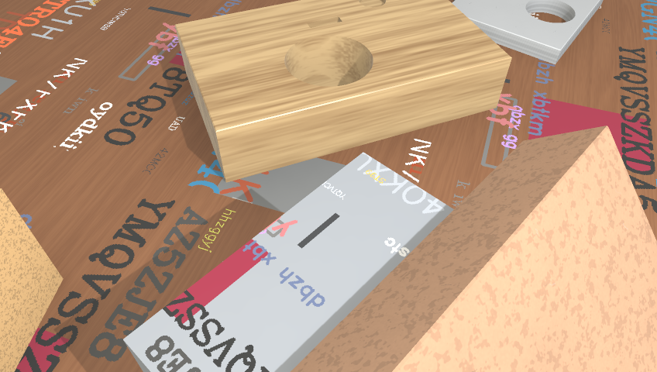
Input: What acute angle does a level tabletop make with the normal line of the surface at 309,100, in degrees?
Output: 90
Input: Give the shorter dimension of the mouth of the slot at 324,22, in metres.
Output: 0.006
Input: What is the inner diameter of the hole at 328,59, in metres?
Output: 0.048
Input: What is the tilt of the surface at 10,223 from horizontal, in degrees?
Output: 90
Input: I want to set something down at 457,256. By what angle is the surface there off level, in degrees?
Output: 43
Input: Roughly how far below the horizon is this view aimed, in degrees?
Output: 48
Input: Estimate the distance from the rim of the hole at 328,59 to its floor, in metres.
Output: 0.030
